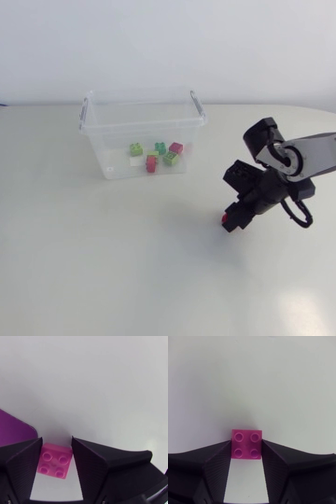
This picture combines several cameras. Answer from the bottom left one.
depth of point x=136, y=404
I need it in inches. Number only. 5.0
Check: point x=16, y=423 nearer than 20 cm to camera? Yep.
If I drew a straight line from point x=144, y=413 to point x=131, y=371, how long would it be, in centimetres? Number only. 5.8
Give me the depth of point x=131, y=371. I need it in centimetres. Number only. 12.8
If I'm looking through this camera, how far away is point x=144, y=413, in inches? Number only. 5.1
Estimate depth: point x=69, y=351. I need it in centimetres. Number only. 11.9
